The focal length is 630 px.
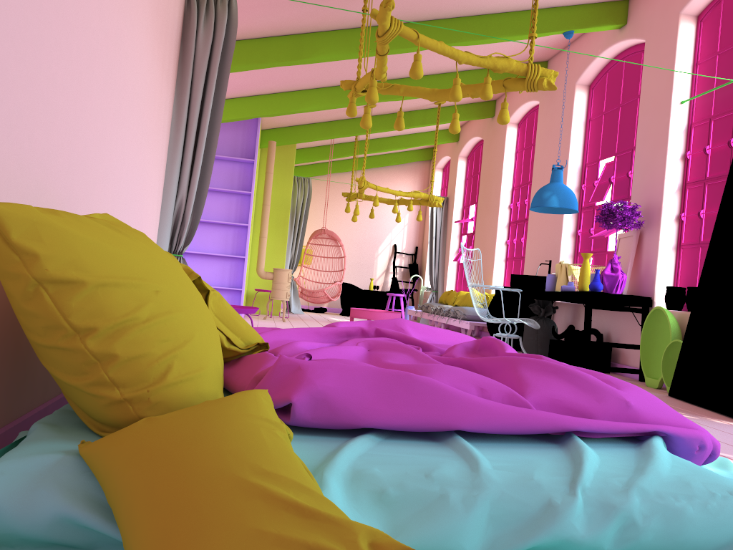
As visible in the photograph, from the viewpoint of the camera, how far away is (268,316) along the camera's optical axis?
1087 centimetres

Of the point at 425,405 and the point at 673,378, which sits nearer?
the point at 425,405

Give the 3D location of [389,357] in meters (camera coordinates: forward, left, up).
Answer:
(2.37, -0.08, -0.28)

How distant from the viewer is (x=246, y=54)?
252 inches

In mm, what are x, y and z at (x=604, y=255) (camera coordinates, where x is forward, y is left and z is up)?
(7506, -2814, 319)

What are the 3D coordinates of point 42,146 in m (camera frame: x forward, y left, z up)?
(2.08, 1.06, 0.44)

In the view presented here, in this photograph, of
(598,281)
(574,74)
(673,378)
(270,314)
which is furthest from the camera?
(270,314)

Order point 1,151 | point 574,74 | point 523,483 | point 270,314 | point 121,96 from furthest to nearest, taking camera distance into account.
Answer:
1. point 270,314
2. point 574,74
3. point 121,96
4. point 1,151
5. point 523,483

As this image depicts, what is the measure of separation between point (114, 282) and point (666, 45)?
21.1ft

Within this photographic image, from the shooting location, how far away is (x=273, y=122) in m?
10.0

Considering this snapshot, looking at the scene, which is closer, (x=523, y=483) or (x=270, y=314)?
(x=523, y=483)

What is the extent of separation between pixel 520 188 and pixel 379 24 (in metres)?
6.40

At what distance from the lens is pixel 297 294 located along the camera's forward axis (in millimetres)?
12781

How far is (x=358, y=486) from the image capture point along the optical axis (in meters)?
1.51

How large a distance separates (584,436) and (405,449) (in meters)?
0.66

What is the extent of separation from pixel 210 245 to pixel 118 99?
643 centimetres

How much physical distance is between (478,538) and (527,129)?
948 cm

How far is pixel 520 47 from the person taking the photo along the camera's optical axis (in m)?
8.22

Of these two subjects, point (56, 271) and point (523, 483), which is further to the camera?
point (523, 483)

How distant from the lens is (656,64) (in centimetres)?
646

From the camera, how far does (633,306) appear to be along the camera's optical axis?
248 inches

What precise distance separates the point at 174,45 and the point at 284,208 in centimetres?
704

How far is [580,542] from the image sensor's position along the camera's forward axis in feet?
5.01
